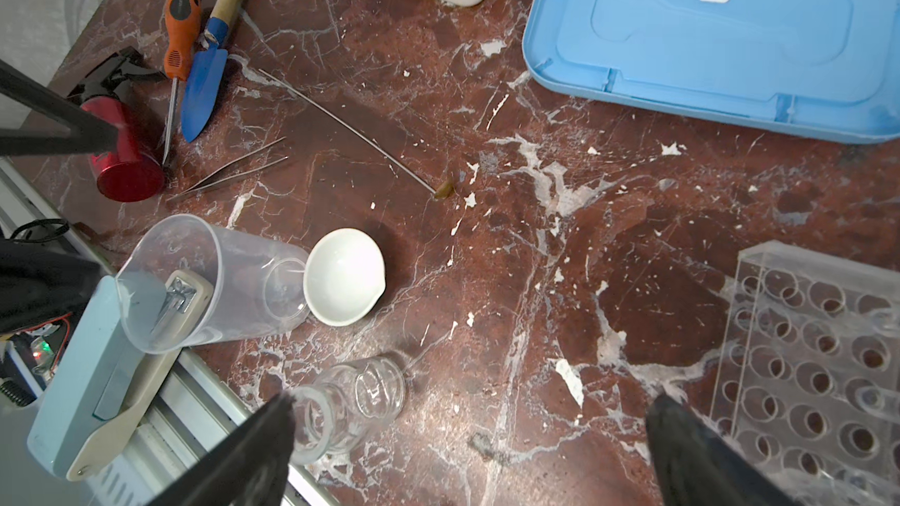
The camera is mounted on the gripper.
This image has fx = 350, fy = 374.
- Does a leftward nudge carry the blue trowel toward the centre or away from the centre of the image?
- away from the centre
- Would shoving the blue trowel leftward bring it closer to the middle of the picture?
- no
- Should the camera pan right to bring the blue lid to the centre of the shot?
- yes
